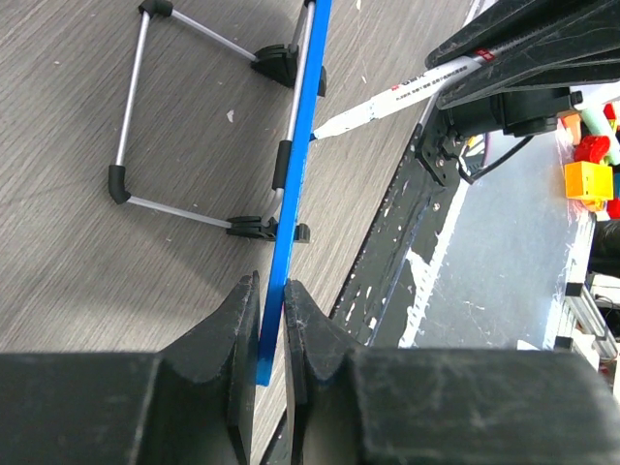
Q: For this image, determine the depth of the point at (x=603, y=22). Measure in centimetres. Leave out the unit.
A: 14.7
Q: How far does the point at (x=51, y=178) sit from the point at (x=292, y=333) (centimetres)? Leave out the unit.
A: 23.2
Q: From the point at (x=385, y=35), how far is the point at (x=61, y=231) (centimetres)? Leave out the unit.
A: 41.1
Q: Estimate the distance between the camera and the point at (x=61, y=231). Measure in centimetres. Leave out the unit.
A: 25.4
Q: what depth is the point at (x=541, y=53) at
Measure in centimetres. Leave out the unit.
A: 15.9
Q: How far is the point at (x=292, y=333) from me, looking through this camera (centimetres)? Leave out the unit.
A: 9.2
